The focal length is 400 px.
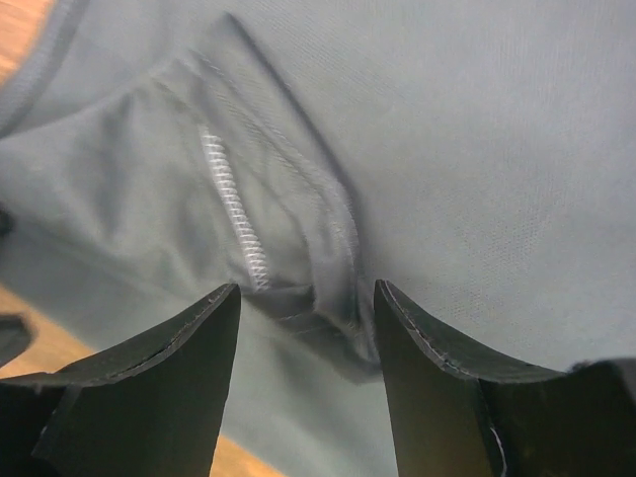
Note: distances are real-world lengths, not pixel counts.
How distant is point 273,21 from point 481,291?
14.0 centimetres

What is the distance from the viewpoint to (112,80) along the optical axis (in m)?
0.173

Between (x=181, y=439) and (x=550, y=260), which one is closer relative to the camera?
(x=181, y=439)

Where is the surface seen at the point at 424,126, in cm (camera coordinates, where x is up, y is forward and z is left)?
(4.5, 15.9, -4.3)

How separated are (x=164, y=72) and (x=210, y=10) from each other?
0.032 meters

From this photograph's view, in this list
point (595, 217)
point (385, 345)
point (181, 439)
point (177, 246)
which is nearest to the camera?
point (181, 439)

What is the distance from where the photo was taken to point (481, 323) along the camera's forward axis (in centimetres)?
17.1

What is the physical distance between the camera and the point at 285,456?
0.197 meters

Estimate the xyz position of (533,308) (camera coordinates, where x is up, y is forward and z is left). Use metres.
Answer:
(-0.030, 0.167, -0.091)

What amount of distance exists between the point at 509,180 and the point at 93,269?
0.629ft

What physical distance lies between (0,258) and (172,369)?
17.4cm

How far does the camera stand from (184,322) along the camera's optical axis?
0.335 feet

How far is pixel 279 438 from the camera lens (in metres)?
0.196

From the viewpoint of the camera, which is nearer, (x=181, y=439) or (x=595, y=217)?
(x=181, y=439)

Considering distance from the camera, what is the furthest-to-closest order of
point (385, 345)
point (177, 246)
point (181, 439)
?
point (177, 246) → point (385, 345) → point (181, 439)

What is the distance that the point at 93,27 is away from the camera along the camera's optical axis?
0.557 ft

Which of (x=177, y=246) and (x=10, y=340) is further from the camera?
(x=177, y=246)

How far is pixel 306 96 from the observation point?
163 millimetres

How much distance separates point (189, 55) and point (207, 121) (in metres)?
0.027

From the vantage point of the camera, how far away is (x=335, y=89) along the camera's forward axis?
0.161 m

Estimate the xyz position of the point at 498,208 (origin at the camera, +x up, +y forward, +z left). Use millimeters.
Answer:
(12, 161, -73)

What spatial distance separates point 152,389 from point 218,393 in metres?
0.048

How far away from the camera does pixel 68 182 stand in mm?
178
